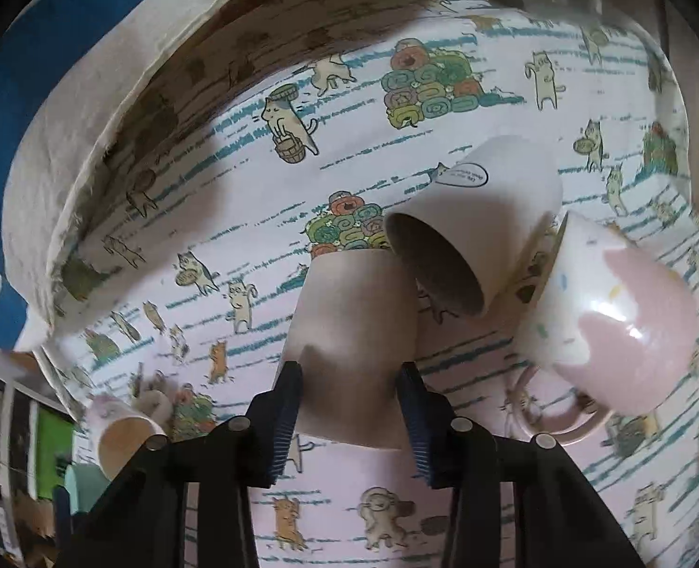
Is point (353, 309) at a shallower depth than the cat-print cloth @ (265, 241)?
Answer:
Yes.
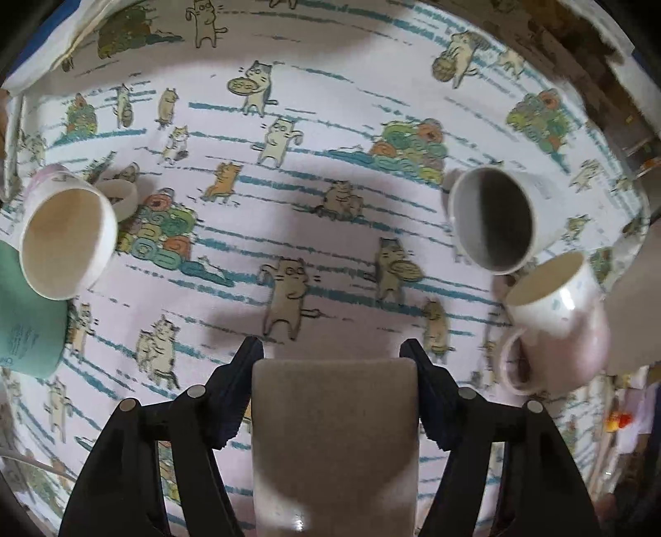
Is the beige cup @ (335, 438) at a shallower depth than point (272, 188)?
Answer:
Yes.
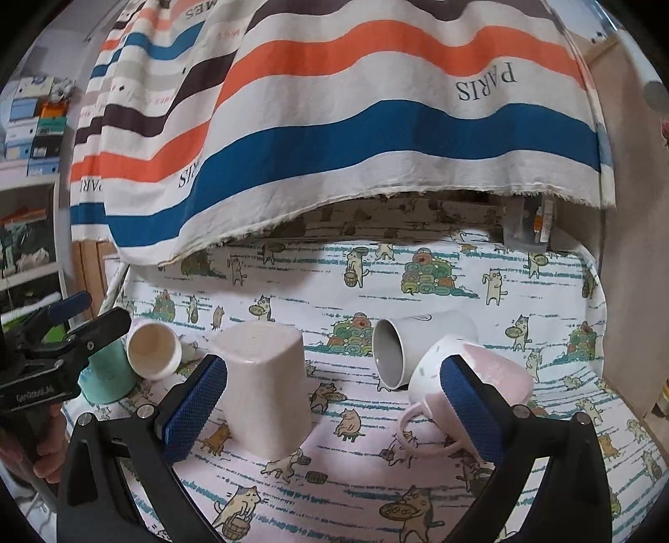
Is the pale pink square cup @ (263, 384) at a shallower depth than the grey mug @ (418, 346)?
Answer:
Yes.
